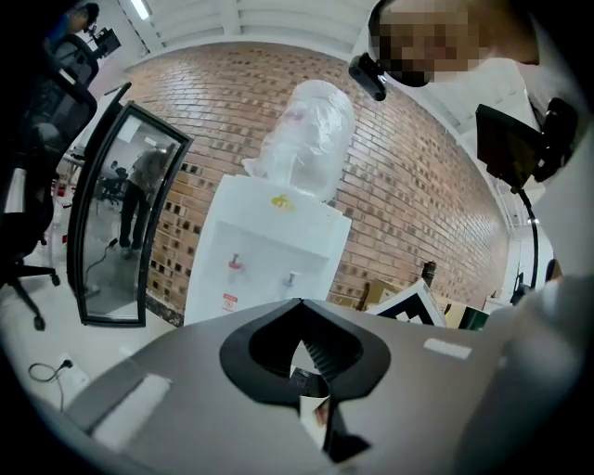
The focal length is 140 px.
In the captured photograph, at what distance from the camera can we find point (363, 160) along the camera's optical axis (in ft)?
2.374

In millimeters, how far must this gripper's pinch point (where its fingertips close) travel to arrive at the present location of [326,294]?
199

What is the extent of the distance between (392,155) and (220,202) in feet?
3.369

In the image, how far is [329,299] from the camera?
70.6 cm

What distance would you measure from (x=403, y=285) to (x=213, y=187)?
1272 millimetres

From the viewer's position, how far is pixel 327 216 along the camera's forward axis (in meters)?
0.278

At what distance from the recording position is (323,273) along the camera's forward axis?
283 millimetres

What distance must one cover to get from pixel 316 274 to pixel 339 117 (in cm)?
43.8

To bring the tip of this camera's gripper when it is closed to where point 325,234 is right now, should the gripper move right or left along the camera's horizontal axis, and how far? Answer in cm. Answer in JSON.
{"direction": "right", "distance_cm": 4.6}

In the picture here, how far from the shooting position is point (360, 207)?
722 mm

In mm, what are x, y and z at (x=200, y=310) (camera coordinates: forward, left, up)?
(257, 221, -172)

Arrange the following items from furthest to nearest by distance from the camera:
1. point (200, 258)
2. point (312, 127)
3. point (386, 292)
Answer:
point (386, 292)
point (312, 127)
point (200, 258)

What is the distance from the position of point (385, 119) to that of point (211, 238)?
1.279 metres

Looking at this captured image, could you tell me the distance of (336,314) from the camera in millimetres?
80

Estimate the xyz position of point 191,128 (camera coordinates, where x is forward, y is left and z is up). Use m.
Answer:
(0.603, 0.653, 0.652)

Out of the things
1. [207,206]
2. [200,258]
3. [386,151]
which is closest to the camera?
[200,258]

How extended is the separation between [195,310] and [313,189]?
0.417 m

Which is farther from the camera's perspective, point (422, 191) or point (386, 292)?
point (422, 191)

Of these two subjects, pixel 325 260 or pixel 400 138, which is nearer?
pixel 325 260

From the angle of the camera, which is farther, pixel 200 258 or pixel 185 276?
pixel 185 276

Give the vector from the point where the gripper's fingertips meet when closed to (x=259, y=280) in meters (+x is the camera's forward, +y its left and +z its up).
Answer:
(0.160, 0.087, -0.039)

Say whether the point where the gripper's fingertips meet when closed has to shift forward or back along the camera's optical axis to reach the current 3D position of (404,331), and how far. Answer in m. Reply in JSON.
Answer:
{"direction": "back", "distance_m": 0.055}

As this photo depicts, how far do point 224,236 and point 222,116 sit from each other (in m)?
0.862

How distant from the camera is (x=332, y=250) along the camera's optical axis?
283mm

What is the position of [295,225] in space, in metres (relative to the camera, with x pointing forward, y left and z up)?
(0.271, 0.006, 0.018)

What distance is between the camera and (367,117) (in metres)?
0.729

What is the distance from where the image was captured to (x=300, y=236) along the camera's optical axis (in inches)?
10.72
